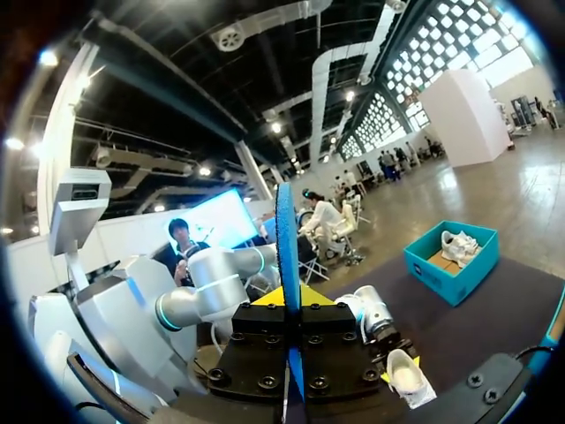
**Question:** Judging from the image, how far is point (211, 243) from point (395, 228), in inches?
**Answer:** 124.6 inches.

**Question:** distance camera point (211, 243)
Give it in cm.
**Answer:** 201.4 centimeters.

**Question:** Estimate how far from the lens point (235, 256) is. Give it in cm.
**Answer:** 48.3 centimeters.

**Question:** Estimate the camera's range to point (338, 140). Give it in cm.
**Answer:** 718.2 centimeters.

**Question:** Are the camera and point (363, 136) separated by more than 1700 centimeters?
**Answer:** No.

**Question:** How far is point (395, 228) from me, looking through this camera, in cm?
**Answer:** 321.6 centimeters.

